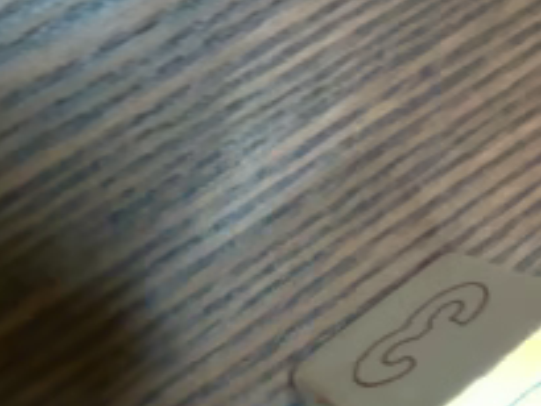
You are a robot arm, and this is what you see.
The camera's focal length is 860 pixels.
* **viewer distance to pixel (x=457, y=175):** 118 mm
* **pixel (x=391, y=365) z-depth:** 100 mm
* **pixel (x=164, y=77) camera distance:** 104 mm
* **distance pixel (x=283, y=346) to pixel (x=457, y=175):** 34 mm
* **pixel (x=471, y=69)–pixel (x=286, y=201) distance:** 32 mm
